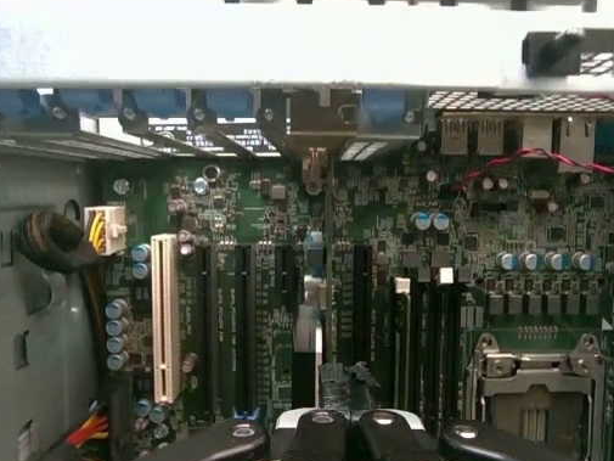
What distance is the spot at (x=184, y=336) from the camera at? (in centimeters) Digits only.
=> 25.6
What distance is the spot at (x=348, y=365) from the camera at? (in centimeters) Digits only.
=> 25.5
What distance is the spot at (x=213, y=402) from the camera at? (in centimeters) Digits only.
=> 25.8
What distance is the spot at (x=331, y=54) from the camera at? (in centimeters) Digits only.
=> 9.9
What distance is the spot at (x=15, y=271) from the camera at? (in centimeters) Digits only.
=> 19.4
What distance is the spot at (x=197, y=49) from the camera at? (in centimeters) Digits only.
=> 9.9
